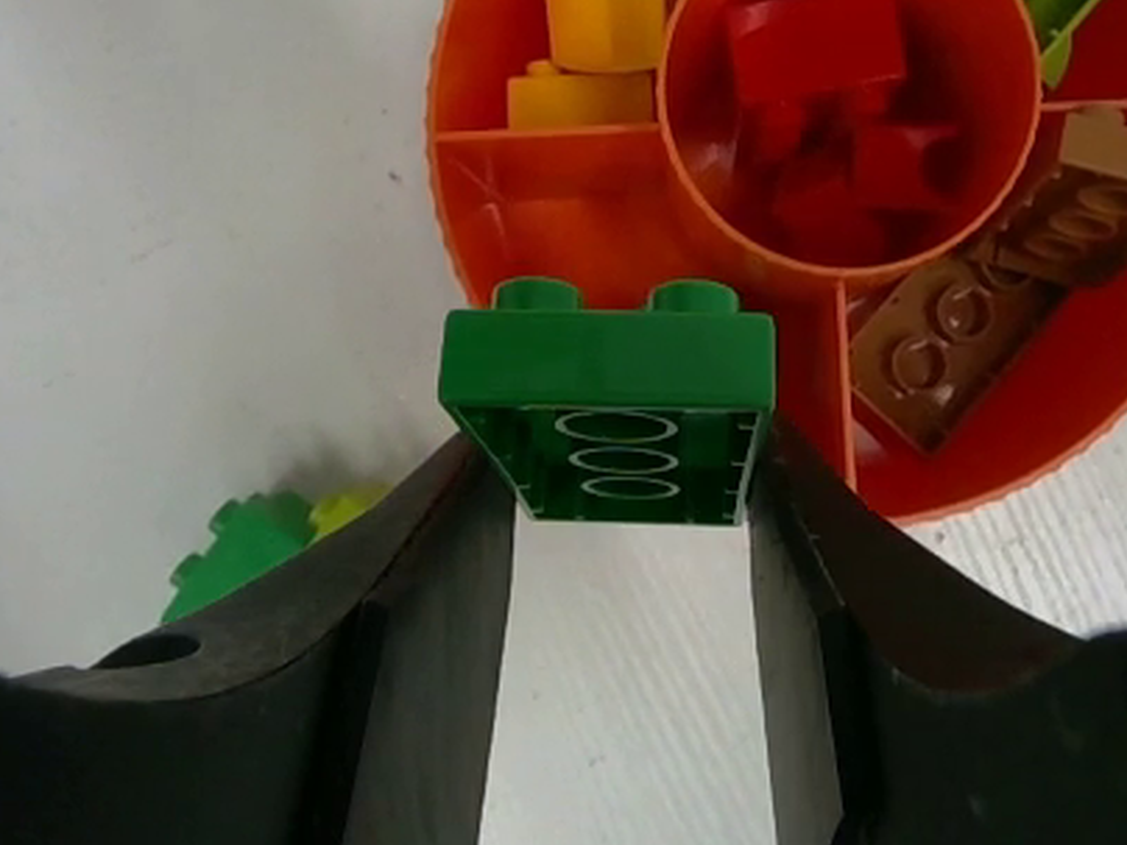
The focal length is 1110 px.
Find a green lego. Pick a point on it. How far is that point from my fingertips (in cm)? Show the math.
Where the fingertips would meet: at (633, 438), depth ≈ 14.9 cm
Green lego: at (645, 447), depth ≈ 13.0 cm
Forward = object depth - fingertip depth = 13.0 - 14.9 = -1.9 cm
Right of the fingertips ≈ 0.2 cm
Down from the fingertips ≈ -0.1 cm
Distance = √(forward² + right² + down²) = √((-1.9)² + 0.2² + (-0.1)²) = 1.9 cm
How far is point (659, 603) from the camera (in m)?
0.29
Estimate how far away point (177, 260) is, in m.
0.30
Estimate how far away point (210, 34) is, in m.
0.30
